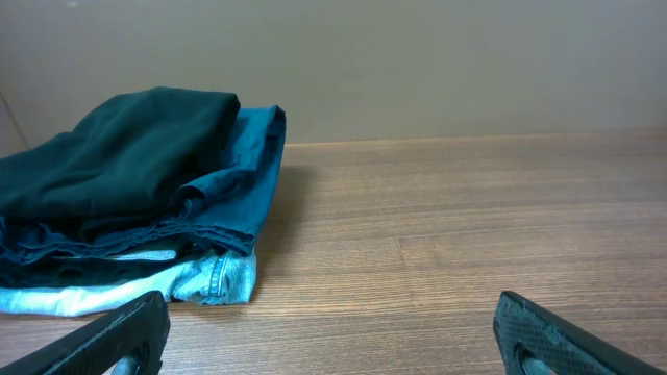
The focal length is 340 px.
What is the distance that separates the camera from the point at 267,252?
0.366m

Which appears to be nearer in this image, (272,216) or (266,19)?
(272,216)

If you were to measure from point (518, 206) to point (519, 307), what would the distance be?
382 mm

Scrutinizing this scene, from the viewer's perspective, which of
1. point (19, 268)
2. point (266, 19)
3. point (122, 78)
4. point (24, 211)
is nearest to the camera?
point (24, 211)

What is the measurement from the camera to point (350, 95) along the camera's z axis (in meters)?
0.576

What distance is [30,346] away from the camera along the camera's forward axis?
27.7 centimetres

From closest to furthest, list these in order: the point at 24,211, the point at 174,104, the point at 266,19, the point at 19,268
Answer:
the point at 24,211 < the point at 19,268 < the point at 174,104 < the point at 266,19

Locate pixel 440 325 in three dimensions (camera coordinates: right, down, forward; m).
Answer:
(0.089, 0.115, 0.281)

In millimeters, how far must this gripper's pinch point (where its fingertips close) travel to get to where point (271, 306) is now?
229

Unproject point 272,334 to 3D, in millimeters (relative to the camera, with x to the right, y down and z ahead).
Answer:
(-51, 122, 279)

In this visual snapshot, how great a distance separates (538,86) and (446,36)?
0.190 metres

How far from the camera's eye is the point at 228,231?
30.5 cm

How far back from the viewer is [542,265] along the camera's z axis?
1.094ft

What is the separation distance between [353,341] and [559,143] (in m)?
0.510

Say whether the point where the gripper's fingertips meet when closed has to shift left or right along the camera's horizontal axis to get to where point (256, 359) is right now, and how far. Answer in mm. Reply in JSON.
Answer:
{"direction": "left", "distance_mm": 59}

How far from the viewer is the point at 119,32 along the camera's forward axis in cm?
51.2

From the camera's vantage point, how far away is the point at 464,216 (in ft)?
1.334

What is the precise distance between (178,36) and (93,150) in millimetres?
274

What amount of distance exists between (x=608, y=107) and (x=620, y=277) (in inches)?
16.55

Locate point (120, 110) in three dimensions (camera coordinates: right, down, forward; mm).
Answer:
(-238, -86, 375)

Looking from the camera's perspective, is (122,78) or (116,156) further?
(122,78)

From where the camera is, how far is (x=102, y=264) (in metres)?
0.301

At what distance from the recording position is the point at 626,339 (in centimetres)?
26.3

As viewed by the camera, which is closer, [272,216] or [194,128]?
[194,128]

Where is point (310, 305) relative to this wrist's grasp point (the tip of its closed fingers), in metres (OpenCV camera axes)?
(-0.020, 0.072, 0.209)

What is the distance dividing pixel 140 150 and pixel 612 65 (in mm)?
706

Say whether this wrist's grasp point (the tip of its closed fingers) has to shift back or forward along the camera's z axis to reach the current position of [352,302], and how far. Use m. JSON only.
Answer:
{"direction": "forward", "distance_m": 0.210}
